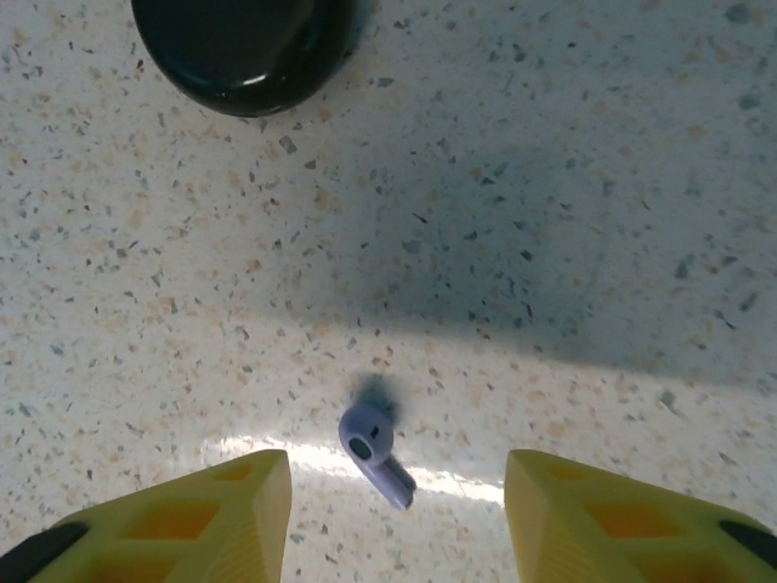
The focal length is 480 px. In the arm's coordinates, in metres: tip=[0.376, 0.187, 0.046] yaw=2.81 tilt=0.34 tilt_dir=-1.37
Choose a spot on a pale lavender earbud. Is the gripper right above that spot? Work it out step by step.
Pale lavender earbud: at (366, 428)
Where the gripper would land: (419, 405)
Error right in the image ≈ -0.012 m
Error up in the image ≈ -0.002 m
Image right, in the arm's axes = (cos(yaw), sin(yaw)) = (cos(2.81), sin(2.81)) = (-0.946, 0.326)
Image up, in the arm's axes = (-sin(yaw), cos(yaw)) = (-0.326, -0.946)
Move = error right × image right + error up × image up = -0.012 × (-0.946, 0.326) + (-0.002) × (-0.326, -0.946) = (0.012, -0.002) m
Target = tip + move = (0.376, 0.187) + (0.012, -0.002) = (0.388, 0.185) m
Distance to move = √(0.012² + (-0.002)²) = 0.012 m
Lined up (within 0.02 m)? 0.012 < 0.02, so yes
